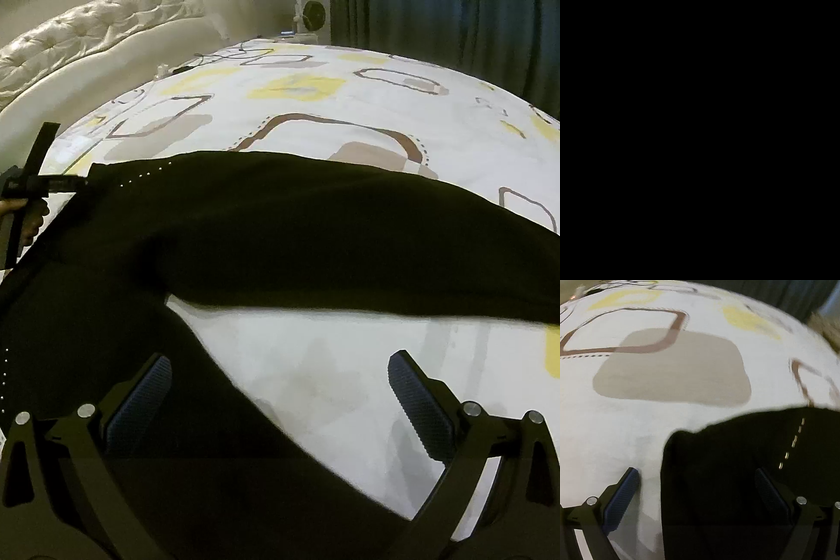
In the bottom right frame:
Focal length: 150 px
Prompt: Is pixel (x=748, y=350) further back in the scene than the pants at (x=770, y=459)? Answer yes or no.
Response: Yes

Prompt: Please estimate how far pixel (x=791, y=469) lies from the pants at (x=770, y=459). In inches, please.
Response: Approx. 1.1 inches

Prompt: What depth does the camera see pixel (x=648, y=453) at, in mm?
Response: Approx. 119 millimeters

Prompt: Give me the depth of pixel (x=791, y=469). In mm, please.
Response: Approx. 132 millimeters

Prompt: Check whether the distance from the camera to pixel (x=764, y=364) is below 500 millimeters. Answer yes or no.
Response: Yes

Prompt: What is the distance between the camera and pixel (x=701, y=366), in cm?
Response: Approx. 19.5 centimeters

